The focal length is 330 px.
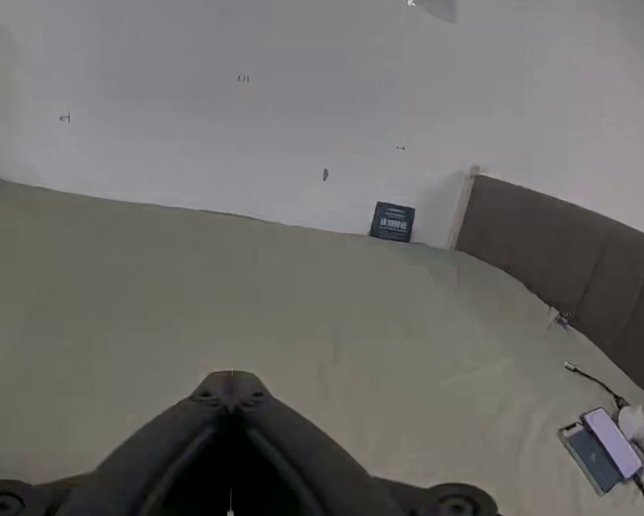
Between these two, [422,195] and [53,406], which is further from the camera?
[422,195]

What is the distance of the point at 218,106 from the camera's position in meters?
0.99

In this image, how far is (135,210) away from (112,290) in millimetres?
532

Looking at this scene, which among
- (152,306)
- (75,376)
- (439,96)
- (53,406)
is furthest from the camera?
(439,96)

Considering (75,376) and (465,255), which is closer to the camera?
(75,376)

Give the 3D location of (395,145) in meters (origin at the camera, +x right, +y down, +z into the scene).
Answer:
(0.288, -0.408, 1.180)

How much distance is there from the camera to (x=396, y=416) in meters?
0.39

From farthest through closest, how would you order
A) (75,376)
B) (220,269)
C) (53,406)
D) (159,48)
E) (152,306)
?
(159,48)
(220,269)
(152,306)
(75,376)
(53,406)

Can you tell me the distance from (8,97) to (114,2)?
0.57m

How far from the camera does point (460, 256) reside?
115.2 cm

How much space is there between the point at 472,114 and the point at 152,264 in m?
1.29

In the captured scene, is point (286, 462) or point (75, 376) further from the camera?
point (75, 376)

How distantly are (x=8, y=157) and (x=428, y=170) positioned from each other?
167.2 cm

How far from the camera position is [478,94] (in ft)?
3.88

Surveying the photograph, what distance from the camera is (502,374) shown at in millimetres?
515

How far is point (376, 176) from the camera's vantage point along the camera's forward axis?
1.21 metres

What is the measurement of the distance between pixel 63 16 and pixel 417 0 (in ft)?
4.41

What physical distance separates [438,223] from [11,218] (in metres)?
1.48

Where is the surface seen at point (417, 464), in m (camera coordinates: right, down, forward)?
(0.120, 0.229, 0.324)

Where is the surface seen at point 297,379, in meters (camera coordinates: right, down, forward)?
(-0.026, 0.156, 0.409)

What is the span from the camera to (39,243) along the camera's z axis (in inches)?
19.68

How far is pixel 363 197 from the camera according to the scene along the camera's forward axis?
1.23m

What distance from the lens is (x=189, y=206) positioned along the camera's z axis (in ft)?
3.55
